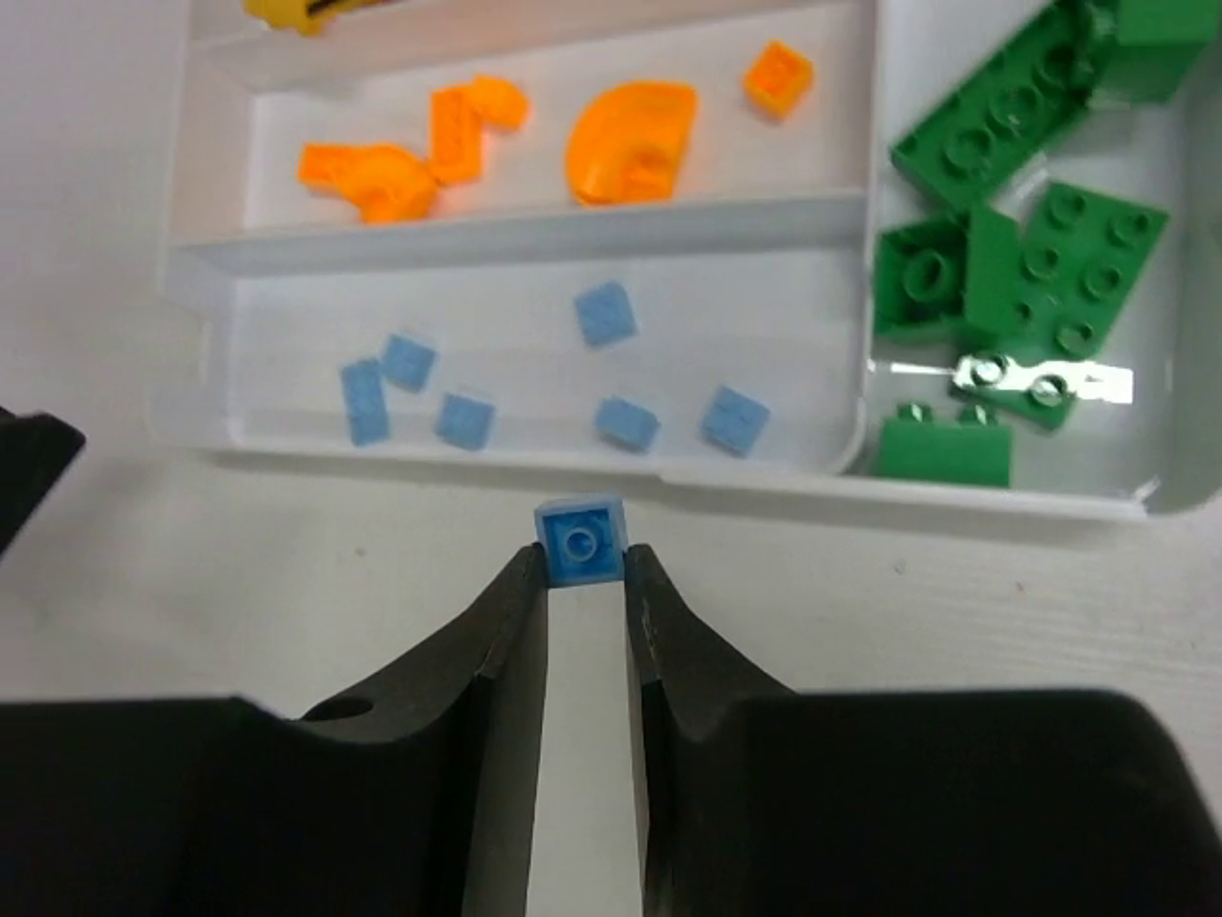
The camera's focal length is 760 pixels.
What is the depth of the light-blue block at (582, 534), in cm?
14.3
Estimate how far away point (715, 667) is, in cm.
8.5
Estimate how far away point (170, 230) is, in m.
0.290
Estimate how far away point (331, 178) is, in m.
0.288
